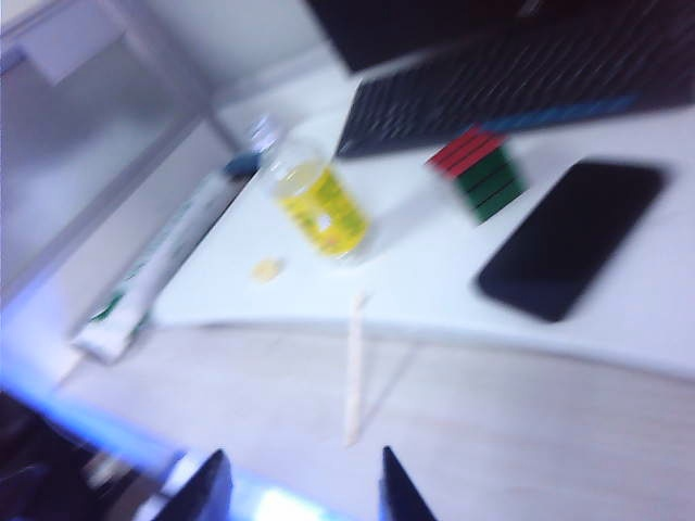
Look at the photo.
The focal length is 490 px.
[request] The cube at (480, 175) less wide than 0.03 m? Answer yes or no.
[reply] no
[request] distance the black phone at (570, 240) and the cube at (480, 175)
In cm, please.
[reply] 10.0 cm
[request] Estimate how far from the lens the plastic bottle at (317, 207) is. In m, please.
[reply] 0.473 m
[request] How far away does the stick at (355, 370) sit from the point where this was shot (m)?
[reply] 0.501 m
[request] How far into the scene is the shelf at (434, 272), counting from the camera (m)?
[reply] 0.449 m
